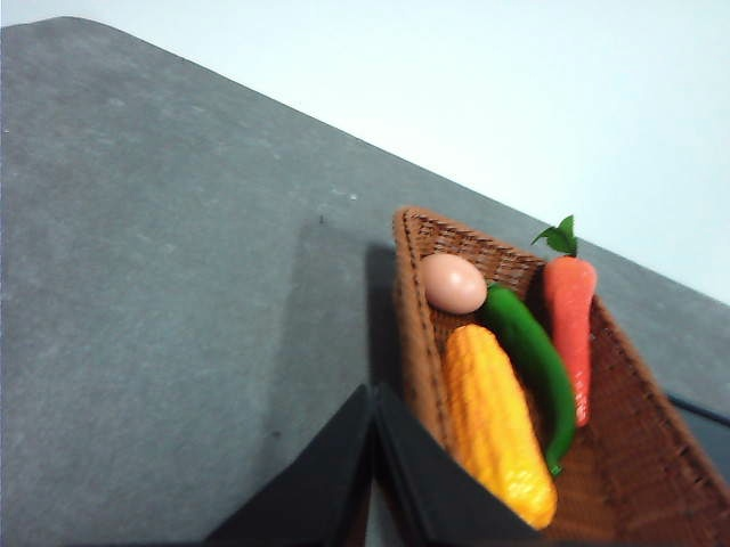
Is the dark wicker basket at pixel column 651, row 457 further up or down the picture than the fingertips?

Down.

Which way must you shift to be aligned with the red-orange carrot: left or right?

Right.

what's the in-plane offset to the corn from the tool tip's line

Right 0.061 m, down 0.092 m.

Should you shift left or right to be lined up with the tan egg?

Right.

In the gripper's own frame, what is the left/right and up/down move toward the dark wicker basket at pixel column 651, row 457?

Right 0.173 m, down 0.151 m.

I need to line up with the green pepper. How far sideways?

Right 0.117 m.

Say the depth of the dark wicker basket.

Approx. 0.326 m.

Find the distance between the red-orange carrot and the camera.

Approx. 0.404 m.

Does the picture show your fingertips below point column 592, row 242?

Yes.

